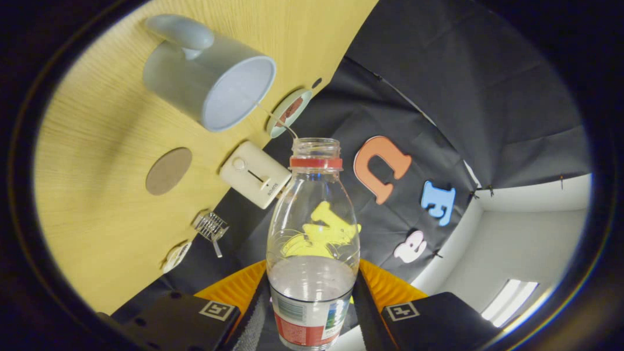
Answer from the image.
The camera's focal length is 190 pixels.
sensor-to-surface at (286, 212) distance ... 0.101 meters.
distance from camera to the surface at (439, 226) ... 1.065 meters.
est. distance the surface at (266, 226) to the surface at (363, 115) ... 0.773 meters.
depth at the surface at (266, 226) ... 0.828 meters.
